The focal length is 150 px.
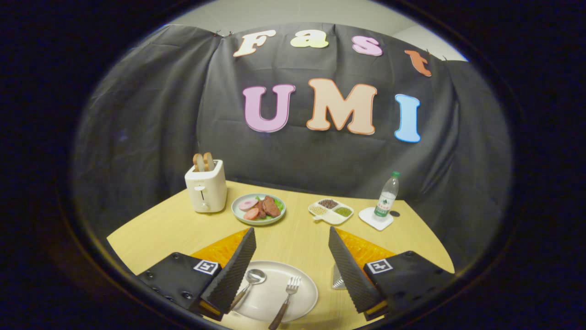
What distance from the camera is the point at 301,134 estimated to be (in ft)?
2.295

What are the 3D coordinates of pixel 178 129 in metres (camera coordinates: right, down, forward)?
(-0.728, -0.295, 0.687)

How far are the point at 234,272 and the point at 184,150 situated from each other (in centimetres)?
99.8

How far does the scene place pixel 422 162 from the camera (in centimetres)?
59.7

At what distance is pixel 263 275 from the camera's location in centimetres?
25.9

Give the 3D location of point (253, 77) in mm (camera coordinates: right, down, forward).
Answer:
(-230, -580, 636)

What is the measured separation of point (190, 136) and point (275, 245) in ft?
2.911

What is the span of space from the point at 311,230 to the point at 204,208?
15.52 inches

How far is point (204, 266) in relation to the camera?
0.058 m

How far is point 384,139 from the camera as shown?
62.2 cm

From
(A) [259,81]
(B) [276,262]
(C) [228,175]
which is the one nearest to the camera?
(B) [276,262]

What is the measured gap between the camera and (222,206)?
1.694ft

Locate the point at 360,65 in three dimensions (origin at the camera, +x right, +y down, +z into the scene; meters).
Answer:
(0.325, -0.611, 0.517)

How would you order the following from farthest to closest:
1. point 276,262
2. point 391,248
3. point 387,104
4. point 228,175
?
1. point 228,175
2. point 387,104
3. point 391,248
4. point 276,262

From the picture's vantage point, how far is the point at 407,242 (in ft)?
1.166

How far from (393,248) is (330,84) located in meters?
0.809

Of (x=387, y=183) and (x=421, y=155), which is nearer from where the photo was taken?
(x=387, y=183)

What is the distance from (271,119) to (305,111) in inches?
6.88

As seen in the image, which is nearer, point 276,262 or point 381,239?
point 276,262

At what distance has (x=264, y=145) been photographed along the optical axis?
0.756 metres

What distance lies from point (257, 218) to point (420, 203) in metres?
0.871

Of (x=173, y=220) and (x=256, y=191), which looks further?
(x=256, y=191)

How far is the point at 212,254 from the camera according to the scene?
0.080m
